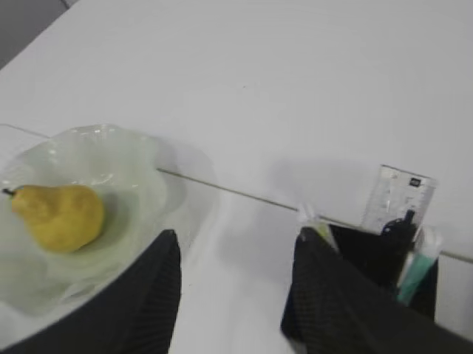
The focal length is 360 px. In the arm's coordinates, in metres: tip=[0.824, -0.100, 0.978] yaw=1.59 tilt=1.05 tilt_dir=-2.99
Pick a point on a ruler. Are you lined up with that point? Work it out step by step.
Ruler: pixel (401, 191)
Going straight down, the gripper lands at: (276, 312)
Gap right in the image ~ 0.077 m
Gap up in the image ~ 0.052 m
Image right, in the arm's axes = (cos(yaw), sin(yaw)) = (cos(1.59), sin(1.59)) = (-0.019, 1.000)
Image up, in the arm's axes = (-sin(yaw), cos(yaw)) = (-1.000, -0.019)
Move = gap right * image right + gap up * image up = 0.077 * (-0.019, 1.000) + 0.052 * (-1.000, -0.019) = (-0.053, 0.076) m
Goal = tip + move = (0.824, -0.100) + (-0.053, 0.076) = (0.771, -0.024) m
Distance to move = sqrt((-0.053)**2 + 0.076**2) = 0.093 m
Lined up (within 0.02 m)? 0.093 >= 0.02, so no
